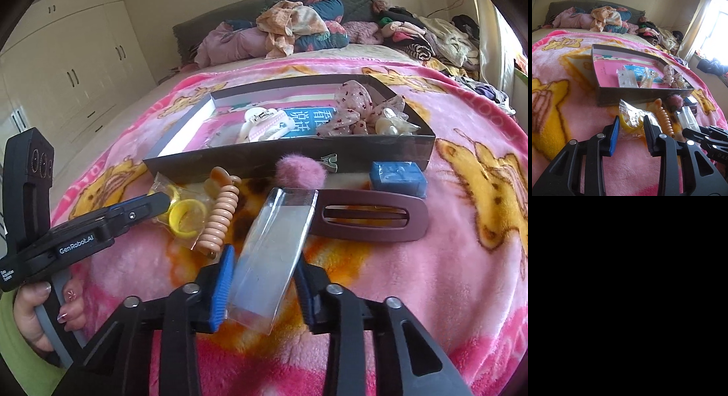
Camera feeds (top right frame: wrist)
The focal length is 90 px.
If I drew a straight line from the point at column 700, row 73 to the orange spiral clip at column 664, row 119, how long would it be? Answer: 182.3 cm.
Give me the range from the camera to the orange spiral clip at column 664, row 119. Answer: 15.2 cm.
How much more remote from the camera is the point at column 664, row 56 than the point at column 613, row 62? Answer: 39.1 cm.
